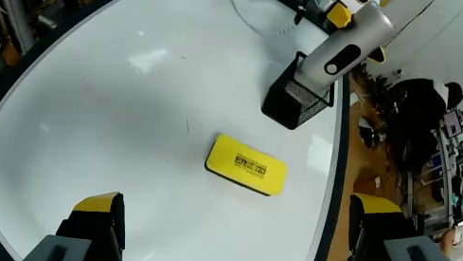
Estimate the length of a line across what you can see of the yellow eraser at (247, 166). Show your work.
Actual span: about 5.0 cm
Edge pixels: (239, 184), (255, 150)
Span in the image = sqrt((255 - 239)^2 + (184 - 150)^2) = 38 px
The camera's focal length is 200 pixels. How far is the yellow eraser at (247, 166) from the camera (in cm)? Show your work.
Distance from the camera = focal length * actual span / span in the image = 200 * 5.0 / 38 = 26.3 cm
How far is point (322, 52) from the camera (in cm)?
23.6
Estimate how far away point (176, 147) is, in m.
0.258
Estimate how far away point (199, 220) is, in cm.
22.2
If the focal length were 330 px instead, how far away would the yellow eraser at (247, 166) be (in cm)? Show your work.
Distance from the camera = focal length * actual span / span in the image = 330 * 5.0 / 38 = 43.4 cm
